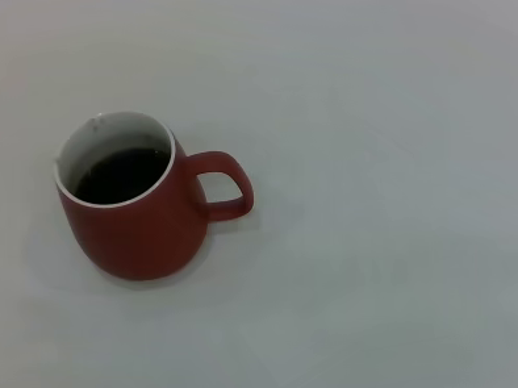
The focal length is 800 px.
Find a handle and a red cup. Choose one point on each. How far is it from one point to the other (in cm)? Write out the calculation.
Handle: at (208, 162), depth ~ 55.3 cm
Red cup: at (146, 236), depth ~ 52.7 cm
Difference in the image plane ~ 6.6 cm
Depth difference = 55.3 - 52.7 = 2.6 cm
Total distance = sqrt(difference in the image plane**2 + depth difference**2) = sqrt(6.6**2 + 2.6**2) = 7.1 cm
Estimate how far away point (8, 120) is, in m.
0.66
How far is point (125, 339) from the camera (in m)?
0.55
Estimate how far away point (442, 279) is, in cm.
55.2
